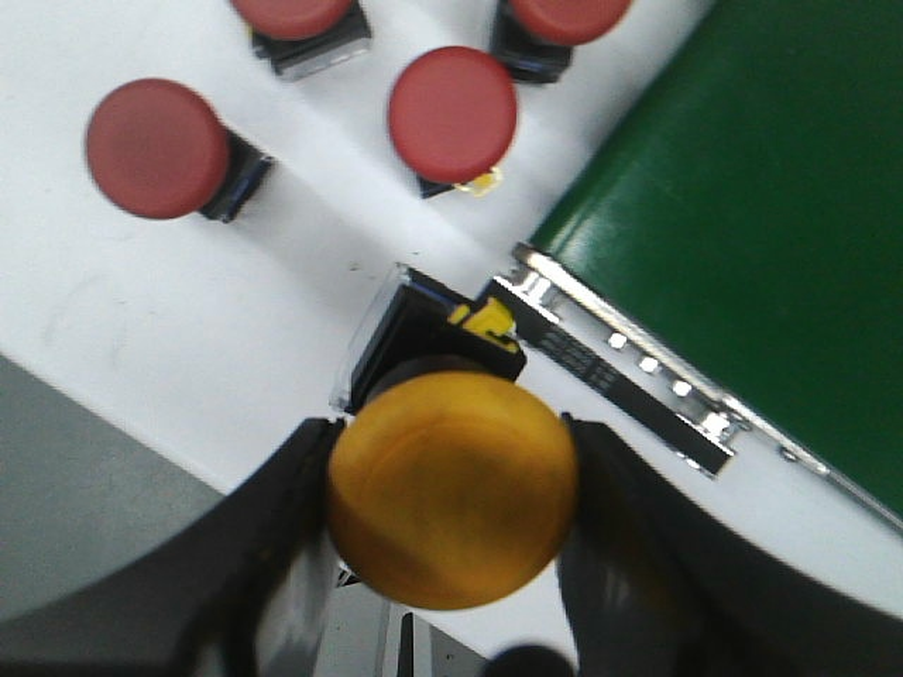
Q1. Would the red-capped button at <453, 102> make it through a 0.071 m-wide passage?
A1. Yes.

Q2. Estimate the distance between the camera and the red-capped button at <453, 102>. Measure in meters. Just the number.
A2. 0.198

